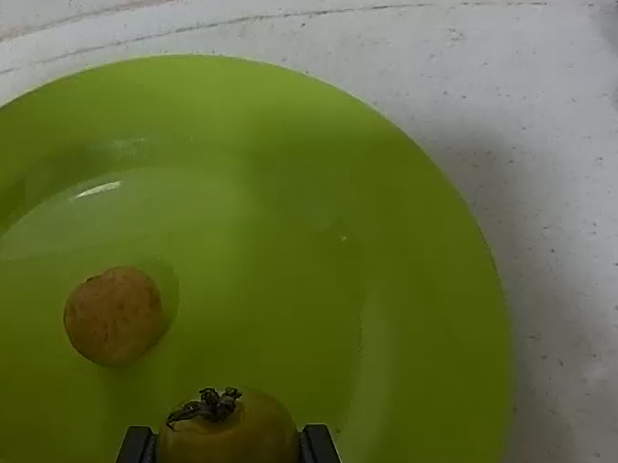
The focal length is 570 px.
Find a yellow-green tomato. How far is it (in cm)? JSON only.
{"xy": [230, 459], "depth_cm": 10.5}
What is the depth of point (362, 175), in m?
0.178
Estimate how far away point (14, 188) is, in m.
0.198
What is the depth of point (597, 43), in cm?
22.6
